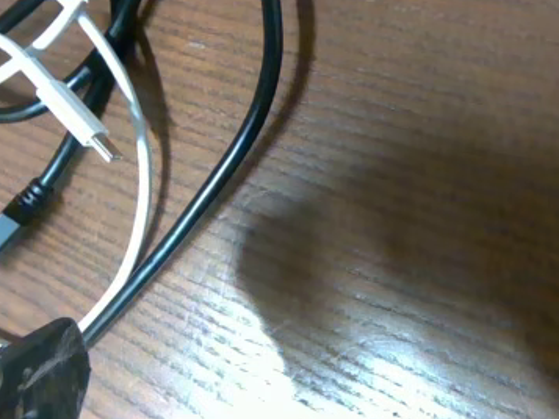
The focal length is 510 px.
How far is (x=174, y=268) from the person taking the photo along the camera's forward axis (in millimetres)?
140

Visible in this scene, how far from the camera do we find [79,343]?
100 millimetres

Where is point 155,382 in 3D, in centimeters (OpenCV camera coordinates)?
(-3.3, 4.7, 14.4)

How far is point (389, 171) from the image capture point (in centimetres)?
11.5

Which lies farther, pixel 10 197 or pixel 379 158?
pixel 10 197

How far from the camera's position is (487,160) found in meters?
0.106

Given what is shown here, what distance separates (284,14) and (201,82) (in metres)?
0.028

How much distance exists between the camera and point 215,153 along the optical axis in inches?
5.25

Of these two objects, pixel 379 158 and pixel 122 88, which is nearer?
pixel 379 158

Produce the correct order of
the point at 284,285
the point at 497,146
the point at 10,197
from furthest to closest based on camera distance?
the point at 10,197
the point at 284,285
the point at 497,146

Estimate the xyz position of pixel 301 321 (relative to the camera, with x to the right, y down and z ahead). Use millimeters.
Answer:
(6, 27, 125)

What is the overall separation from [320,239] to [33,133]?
9.6 centimetres

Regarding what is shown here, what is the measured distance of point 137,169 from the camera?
5.65 inches

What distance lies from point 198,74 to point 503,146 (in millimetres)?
79

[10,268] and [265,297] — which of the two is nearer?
[265,297]

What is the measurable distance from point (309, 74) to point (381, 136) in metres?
0.024

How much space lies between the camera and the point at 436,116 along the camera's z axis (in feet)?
0.361

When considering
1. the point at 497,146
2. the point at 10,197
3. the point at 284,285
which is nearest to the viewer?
the point at 497,146

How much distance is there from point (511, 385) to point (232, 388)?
0.068 m

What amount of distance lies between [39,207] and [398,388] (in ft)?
0.366

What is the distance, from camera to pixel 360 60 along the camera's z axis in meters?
0.116

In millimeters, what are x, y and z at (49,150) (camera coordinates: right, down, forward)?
(-68, -18, 156)

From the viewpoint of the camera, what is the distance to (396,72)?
0.113m
